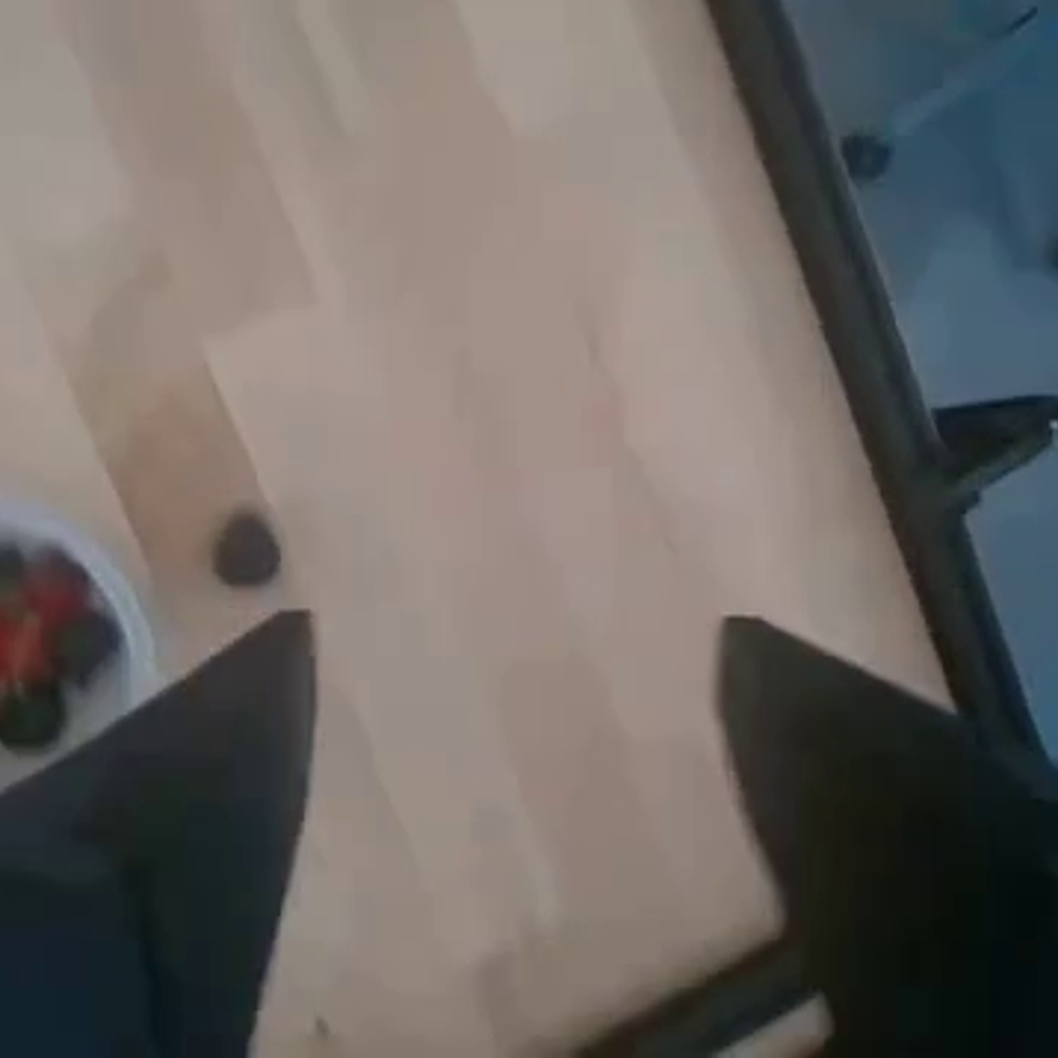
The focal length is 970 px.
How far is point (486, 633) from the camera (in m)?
0.37
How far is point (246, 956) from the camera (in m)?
0.09
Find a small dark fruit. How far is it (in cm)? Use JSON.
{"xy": [84, 645], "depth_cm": 31.3}
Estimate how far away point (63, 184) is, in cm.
33.2
